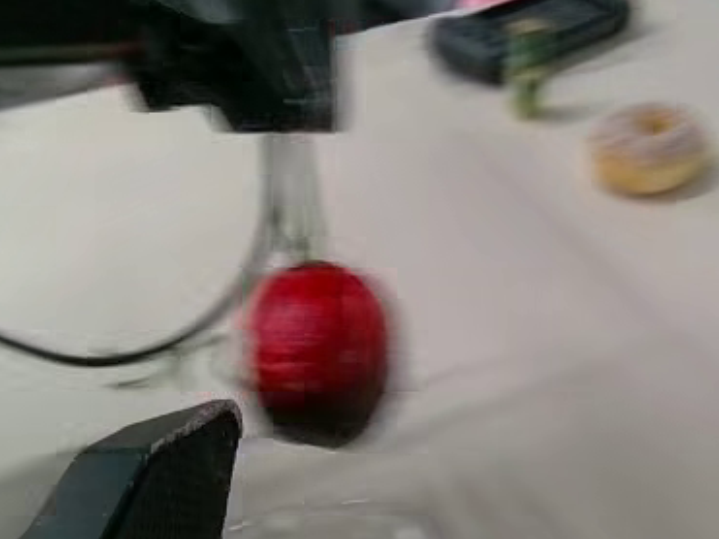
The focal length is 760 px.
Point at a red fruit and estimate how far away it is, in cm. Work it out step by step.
Position in the image: (318, 330)
Endpoints: (318, 262), (318, 444)
Size in the image = 444 - 262 = 182 px
Real size: about 2.8 cm
Depth = focal length * real size / size in the image = 760 * 2.8 / 182 = 11.7 cm
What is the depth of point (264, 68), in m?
0.11
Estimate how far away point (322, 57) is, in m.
0.11
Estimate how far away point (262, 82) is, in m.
0.12
